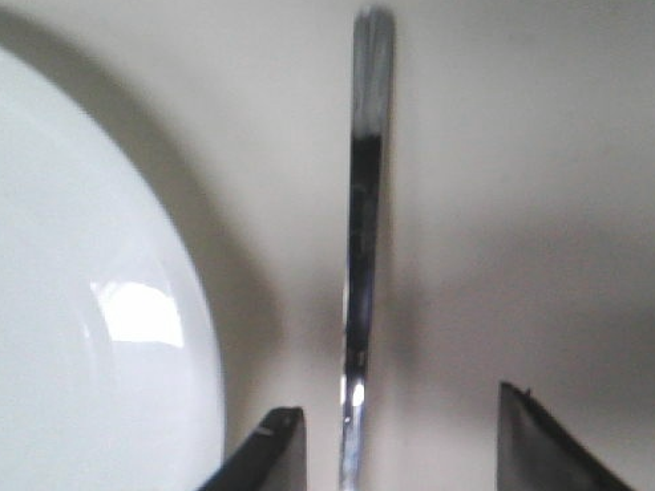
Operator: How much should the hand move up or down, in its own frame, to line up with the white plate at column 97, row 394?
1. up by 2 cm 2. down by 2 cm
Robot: 2
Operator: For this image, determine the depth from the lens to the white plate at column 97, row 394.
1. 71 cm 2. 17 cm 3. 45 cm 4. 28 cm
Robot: 2
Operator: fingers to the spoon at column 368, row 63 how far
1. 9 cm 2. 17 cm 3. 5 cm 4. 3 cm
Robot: 1
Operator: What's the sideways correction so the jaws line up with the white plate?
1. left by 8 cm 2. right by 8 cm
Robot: 1
